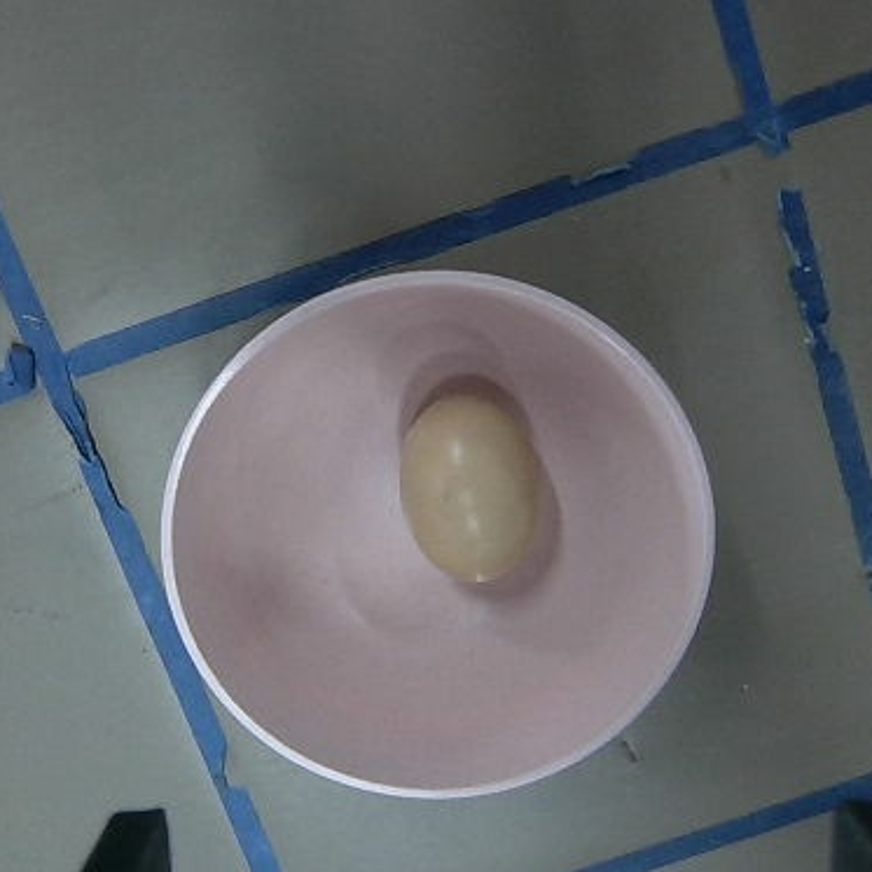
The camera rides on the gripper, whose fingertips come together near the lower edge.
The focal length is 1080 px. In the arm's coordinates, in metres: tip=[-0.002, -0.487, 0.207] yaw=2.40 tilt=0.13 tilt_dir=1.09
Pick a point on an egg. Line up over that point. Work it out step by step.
Egg: pixel (473, 471)
Spot straight below the gripper: (431, 509)
Offset right in the picture ≈ 0.013 m
Offset up in the picture ≈ 0.011 m
Picture right, in the arm's axes = (cos(yaw), sin(yaw)) = (cos(2.40), sin(2.40)) = (-0.737, 0.675)
Picture up, in the arm's axes = (-sin(yaw), cos(yaw)) = (-0.675, -0.737)
Move = offset right * picture right + offset up * picture up = 0.013 * (-0.737, 0.675) + 0.011 * (-0.675, -0.737) = (-0.017, 0.001) m
Target = tip + move = (-0.002, -0.487) + (-0.017, 0.001) = (-0.019, -0.486) m
Distance to move = sqrt((-0.017)^2 + 0.001^2) = 0.017 m
Lined up already (within 0.02 m)? 0.017 < 0.02, so yes
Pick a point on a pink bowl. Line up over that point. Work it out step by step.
Pink bowl: pixel (405, 681)
Spot straight below the gripper: (431, 509)
Offset right in the picture ≈ -0.008 m
Offset up in the picture ≈ -0.058 m
Picture right, in the arm's axes = (cos(yaw), sin(yaw)) = (cos(2.40), sin(2.40)) = (-0.737, 0.675)
Picture up, in the arm's axes = (-sin(yaw), cos(yaw)) = (-0.675, -0.737)
Move = offset right * picture right + offset up * picture up = -0.008 * (-0.737, 0.675) + (-0.058) * (-0.675, -0.737) = (0.045, 0.037) m
Target = tip + move = (-0.002, -0.487) + (0.045, 0.037) = (0.043, -0.450) m
Distance to move = sqrt(0.045^2 + 0.037^2) = 0.058 m
Lined up already (within 0.02 m)? 0.058 >= 0.02, so no
